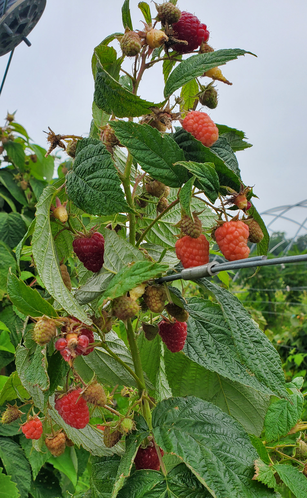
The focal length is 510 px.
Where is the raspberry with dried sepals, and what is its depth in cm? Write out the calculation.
Position in the image: (90, 250)
Opposite edges: (87, 233), (95, 272)
Size in pixels = sqrt((95 - 87)^2 + (272 - 233)^2) = 40 px
True size: about 2.4 cm
Distance = focal length * true size / size in pixels = 510 * 2.4 / 40 = 30.6 cm
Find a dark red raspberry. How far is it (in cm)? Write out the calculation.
Position in the image: (189, 32)
Opposite edges: (188, 51), (190, 12)
Size in pixels = sqrt((190 - 188)^2 + (51 - 12)^2) = 39 px
True size: about 2.4 cm
Distance = focal length * true size / size in pixels = 510 * 2.4 / 39 = 31.4 cm
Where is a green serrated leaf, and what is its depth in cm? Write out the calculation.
Position in the image: (52, 258)
Opposite edges: (44, 189), (69, 314)
Size in pixels = sqrt((69 - 44)^2 + (314 - 189)^2) = 127 px
True size: about 7.2 cm
Distance = focal length * true size / size in pixels = 510 * 7.2 / 127 = 28.9 cm
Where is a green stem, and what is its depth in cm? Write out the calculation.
Position in the image: (138, 370)
Opposite edges: (128, 319), (151, 429)
Size in pixels = sqrt((151 - 128)^2 + (429 - 319)^2) = 112 px
True size: about 7.1 cm
Distance = focal length * true size / size in pixels = 510 * 7.1 / 112 = 32.3 cm
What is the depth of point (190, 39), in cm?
31.1
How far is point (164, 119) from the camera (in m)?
0.294
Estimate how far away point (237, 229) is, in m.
0.274
